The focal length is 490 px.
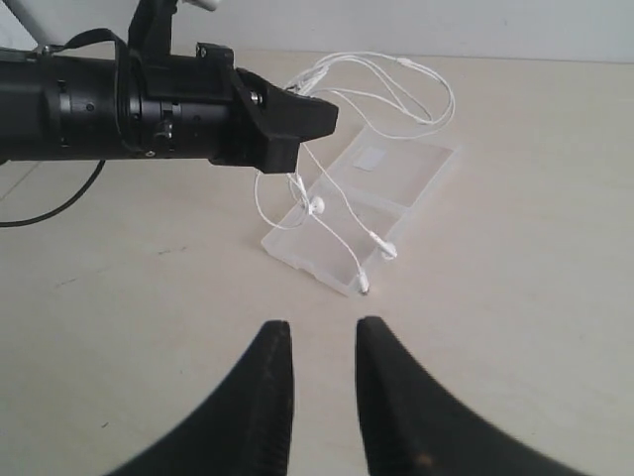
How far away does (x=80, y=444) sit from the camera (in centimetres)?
41.5

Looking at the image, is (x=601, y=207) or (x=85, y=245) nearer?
(x=601, y=207)

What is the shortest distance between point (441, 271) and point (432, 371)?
8.6cm

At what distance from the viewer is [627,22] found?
46.4cm

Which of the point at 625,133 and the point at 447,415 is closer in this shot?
the point at 447,415

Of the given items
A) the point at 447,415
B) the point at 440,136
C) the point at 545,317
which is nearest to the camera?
the point at 447,415

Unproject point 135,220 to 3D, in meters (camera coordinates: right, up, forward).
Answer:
(-0.215, -0.002, 0.585)

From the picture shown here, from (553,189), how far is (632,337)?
14.2 centimetres

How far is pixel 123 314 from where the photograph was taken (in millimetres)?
494

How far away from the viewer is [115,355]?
1.522 feet

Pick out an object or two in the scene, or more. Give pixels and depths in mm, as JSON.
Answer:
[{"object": "earbuds", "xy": [388, 247], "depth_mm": 438}]

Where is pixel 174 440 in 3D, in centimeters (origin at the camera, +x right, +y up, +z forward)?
(-2.0, -3.2, 7.0)

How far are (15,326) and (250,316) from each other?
0.284 m

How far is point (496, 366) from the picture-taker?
0.345 metres

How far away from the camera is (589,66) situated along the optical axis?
50.7 centimetres

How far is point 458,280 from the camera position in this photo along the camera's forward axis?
39.7cm

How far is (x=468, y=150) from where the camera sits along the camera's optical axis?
48.5 cm

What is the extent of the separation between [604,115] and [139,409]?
493mm
